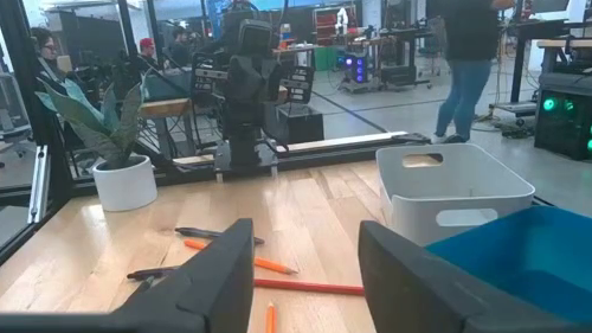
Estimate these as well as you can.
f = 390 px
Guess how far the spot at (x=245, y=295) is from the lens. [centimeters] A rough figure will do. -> 9 centimeters
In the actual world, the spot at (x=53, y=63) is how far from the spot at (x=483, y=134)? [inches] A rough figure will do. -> 151 inches
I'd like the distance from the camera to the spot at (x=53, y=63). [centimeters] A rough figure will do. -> 69 centimeters
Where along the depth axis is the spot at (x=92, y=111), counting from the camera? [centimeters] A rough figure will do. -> 58 centimeters
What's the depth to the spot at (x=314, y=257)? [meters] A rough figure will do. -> 0.46 meters
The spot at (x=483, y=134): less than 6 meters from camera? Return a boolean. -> true
